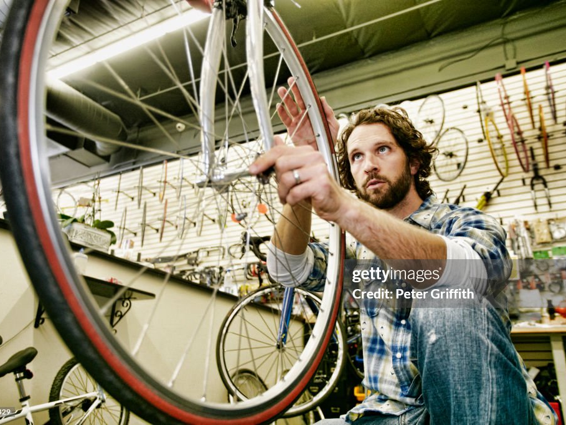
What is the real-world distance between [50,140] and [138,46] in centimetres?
287

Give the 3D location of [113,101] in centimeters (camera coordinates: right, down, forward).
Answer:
(-277, -181, 597)

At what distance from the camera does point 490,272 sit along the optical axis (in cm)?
94

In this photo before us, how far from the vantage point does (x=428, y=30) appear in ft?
14.9

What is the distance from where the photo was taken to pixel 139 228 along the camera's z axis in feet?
19.8

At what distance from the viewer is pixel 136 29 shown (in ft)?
13.4

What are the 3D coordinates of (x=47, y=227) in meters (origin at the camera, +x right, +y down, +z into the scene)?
(-0.32, 0.02, 0.50)

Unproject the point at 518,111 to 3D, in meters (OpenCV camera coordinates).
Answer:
(2.74, -1.17, 4.27)

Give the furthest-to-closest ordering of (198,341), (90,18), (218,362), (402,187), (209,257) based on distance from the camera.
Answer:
(209,257), (90,18), (198,341), (218,362), (402,187)

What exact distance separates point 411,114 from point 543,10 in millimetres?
1762

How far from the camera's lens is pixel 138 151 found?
651cm

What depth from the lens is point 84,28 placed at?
3.97 metres

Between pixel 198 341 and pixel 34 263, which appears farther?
pixel 198 341

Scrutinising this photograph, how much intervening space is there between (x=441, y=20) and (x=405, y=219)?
4.05m

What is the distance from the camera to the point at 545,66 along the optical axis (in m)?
4.01

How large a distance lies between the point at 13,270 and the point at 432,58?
4.83 metres

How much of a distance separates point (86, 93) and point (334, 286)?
20.0 ft

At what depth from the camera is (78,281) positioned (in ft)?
1.67

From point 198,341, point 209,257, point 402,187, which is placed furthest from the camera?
point 209,257

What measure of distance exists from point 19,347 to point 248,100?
13.9ft

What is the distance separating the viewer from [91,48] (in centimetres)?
415

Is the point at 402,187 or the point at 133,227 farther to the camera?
the point at 133,227

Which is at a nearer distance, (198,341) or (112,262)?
(112,262)
